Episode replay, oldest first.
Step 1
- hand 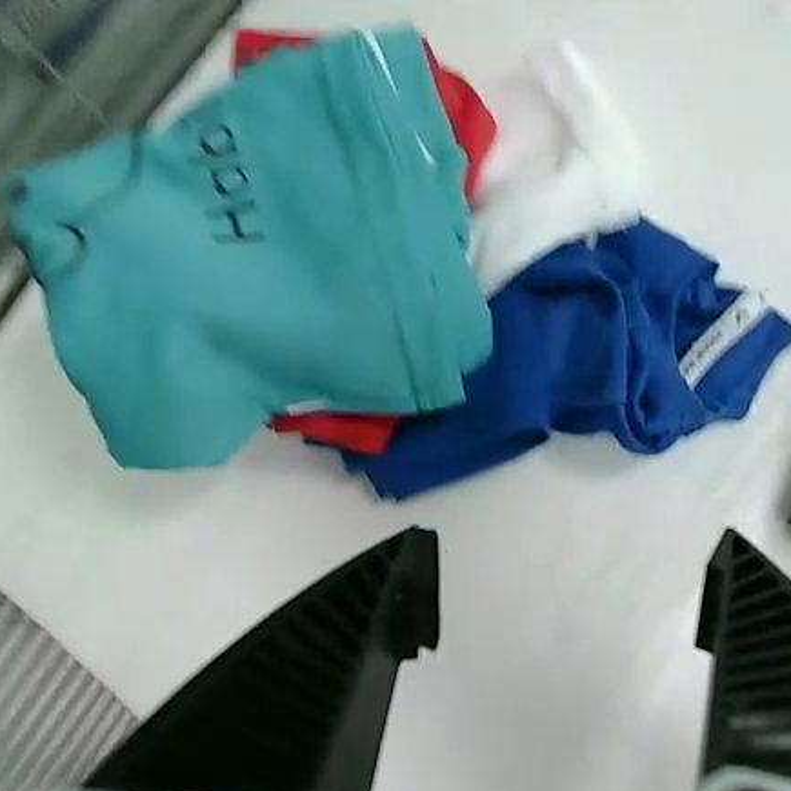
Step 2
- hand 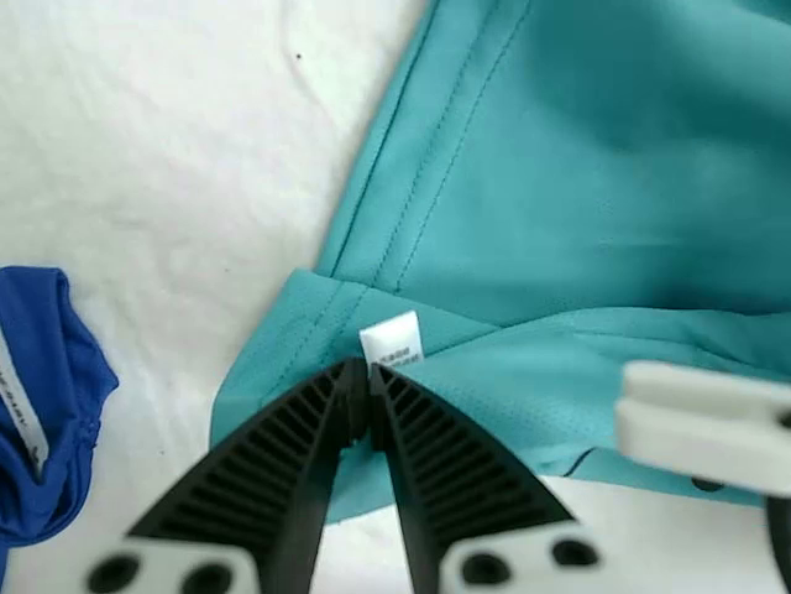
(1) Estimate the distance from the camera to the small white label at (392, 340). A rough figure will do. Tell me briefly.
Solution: Estimated at 158 mm.
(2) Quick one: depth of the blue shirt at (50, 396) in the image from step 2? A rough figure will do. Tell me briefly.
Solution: 166 mm or so.
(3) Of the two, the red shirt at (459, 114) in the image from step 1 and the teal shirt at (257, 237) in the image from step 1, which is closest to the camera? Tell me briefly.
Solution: the teal shirt
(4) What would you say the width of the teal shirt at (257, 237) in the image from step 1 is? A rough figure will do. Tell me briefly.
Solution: 163 mm
